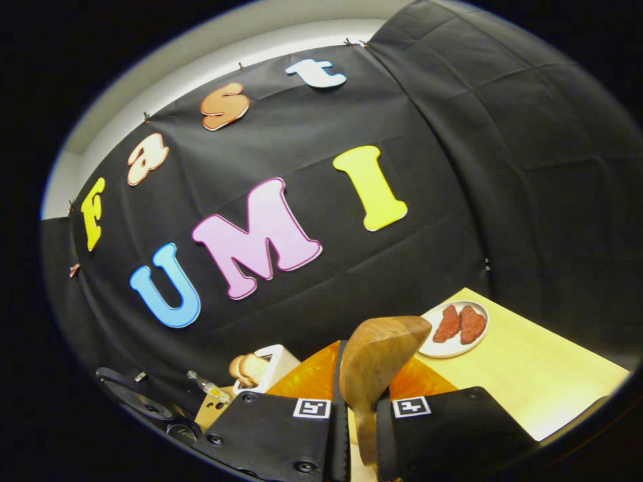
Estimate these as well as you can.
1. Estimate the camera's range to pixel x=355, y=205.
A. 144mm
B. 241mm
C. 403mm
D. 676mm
D
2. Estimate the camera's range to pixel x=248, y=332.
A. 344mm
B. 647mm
B
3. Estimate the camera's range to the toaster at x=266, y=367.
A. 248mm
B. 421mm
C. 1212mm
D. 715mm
B
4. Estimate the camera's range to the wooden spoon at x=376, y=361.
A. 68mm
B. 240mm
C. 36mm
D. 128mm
A
